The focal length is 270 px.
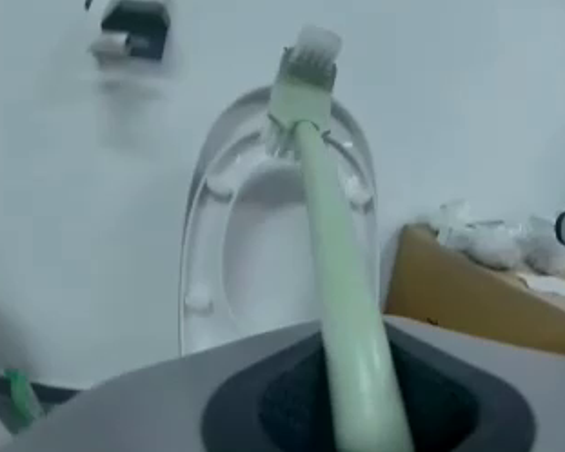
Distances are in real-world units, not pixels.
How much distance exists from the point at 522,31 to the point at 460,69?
53.5 cm

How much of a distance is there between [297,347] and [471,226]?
0.850 m

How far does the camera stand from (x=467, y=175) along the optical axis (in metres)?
0.886

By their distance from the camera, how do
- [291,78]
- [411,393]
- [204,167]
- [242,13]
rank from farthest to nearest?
[242,13] → [204,167] → [291,78] → [411,393]

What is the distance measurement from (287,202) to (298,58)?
0.377 meters

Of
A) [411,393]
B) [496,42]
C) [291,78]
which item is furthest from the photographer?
[496,42]

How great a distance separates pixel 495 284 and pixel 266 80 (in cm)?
75.6

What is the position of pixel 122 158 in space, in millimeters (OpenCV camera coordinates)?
(-398, -153, 648)

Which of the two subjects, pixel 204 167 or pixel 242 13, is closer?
pixel 204 167

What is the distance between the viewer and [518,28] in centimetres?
72.7

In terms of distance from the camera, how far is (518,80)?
0.812m

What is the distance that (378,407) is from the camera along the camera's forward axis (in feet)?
0.236

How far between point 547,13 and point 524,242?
4.313 feet

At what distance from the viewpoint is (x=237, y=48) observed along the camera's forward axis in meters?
0.612

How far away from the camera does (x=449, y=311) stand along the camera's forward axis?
2.119ft

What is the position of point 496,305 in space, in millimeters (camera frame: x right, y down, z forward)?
(473, 202, 497)

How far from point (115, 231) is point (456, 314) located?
90.9 cm

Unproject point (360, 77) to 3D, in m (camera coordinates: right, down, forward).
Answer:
(0.210, -0.430, 0.690)

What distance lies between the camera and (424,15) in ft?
2.142

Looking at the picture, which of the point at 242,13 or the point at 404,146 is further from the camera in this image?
the point at 404,146

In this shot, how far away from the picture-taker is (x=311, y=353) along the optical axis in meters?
0.086

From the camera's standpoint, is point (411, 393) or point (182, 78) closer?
point (411, 393)

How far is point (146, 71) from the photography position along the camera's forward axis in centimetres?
59.4
